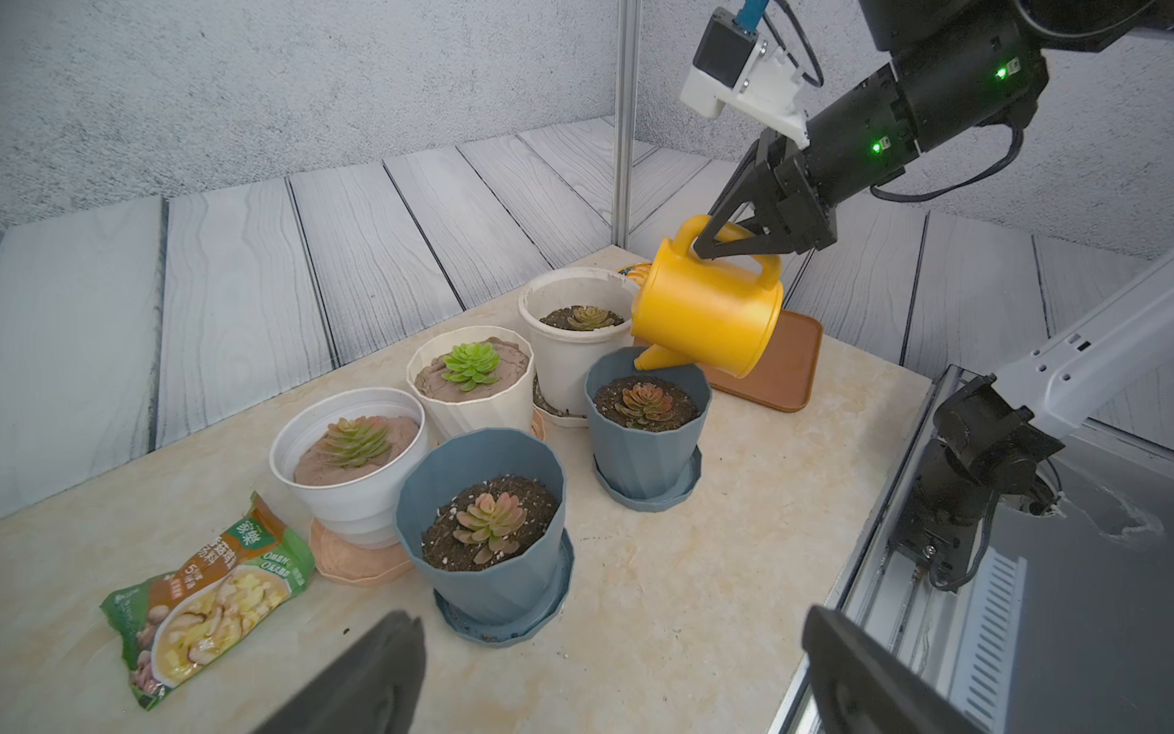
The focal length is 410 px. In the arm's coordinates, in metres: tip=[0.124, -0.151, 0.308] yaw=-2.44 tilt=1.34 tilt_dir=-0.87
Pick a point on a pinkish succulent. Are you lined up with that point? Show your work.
Pinkish succulent: pixel (644, 402)
Going straight down, the gripper lands: below the picture
Error right in the picture ≈ 0.054 m
Error up in the picture ≈ 0.292 m
Picture right, in the arm's axes = (cos(yaw), sin(yaw)) = (cos(-2.44), sin(-2.44)) = (-0.764, -0.645)
Picture up, in the arm's axes = (-sin(yaw), cos(yaw)) = (0.645, -0.764)
Move = error right × picture right + error up × picture up = 0.054 × (-0.764, -0.645) + 0.292 × (0.645, -0.764) = (0.147, -0.258) m
New position = tip + move = (0.124, -0.151) + (0.147, -0.258) = (0.271, -0.409) m
Length of the move = √(0.147² + (-0.258)²) = 0.297 m
Lined up (within 0.02 m)? 0.297 ≥ 0.02, so no
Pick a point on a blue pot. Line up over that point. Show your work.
Blue pot: pixel (647, 444)
Going straight down, the gripper lands: below the picture
Error right in the picture ≈ 0.053 m
Error up in the picture ≈ 0.234 m
Picture right, in the arm's axes = (cos(yaw), sin(yaw)) = (cos(-2.44), sin(-2.44)) = (-0.764, -0.645)
Picture up, in the arm's axes = (-sin(yaw), cos(yaw)) = (0.645, -0.764)
Move = error right × picture right + error up × picture up = 0.053 × (-0.764, -0.645) + 0.234 × (0.645, -0.764) = (0.110, -0.213) m
New position = tip + move = (0.124, -0.151) + (0.110, -0.213) = (0.234, -0.364) m
Length of the move = √(0.110² + (-0.213)²) = 0.240 m
Lined up already (within 0.02 m)? 0.240 ≥ 0.02, so no
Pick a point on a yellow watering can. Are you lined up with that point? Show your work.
Yellow watering can: pixel (705, 318)
Going straight down, the gripper lands: below the picture
Error right in the picture ≈ 0.095 m
Error up in the picture ≈ 0.275 m
Picture right, in the arm's axes = (cos(yaw), sin(yaw)) = (cos(-2.44), sin(-2.44)) = (-0.764, -0.645)
Picture up, in the arm's axes = (-sin(yaw), cos(yaw)) = (0.645, -0.764)
Move = error right × picture right + error up × picture up = 0.095 × (-0.764, -0.645) + 0.275 × (0.645, -0.764) = (0.105, -0.271) m
New position = tip + move = (0.124, -0.151) + (0.105, -0.271) = (0.229, -0.422) m
Length of the move = √(0.105² + (-0.271)²) = 0.291 m
Lined up (within 0.02 m)? 0.291 ≥ 0.02, so no
